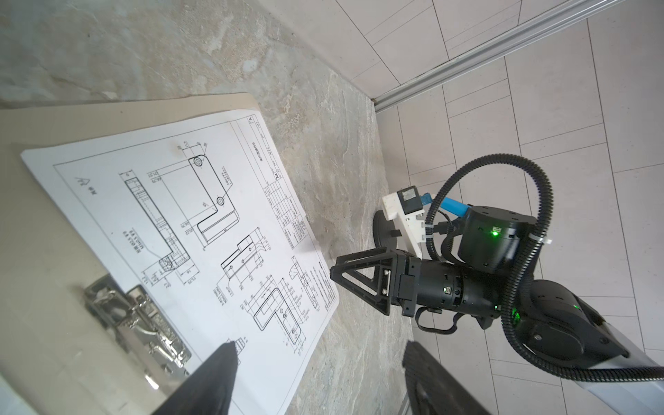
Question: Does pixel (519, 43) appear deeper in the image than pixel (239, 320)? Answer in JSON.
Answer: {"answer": true}

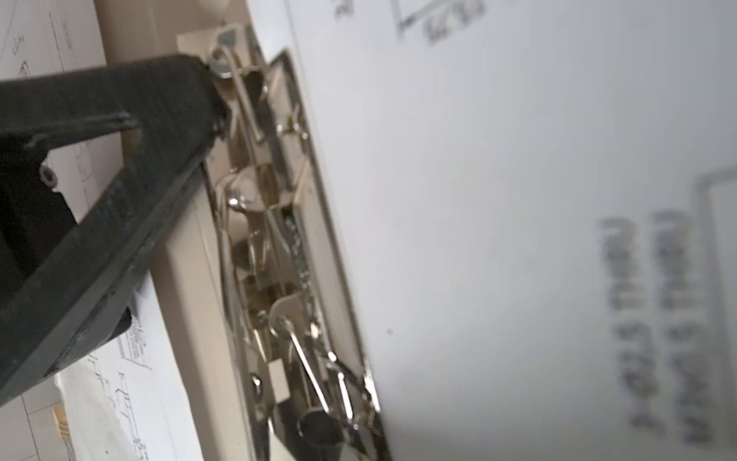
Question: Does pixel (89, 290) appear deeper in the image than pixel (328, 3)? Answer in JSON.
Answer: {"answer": true}

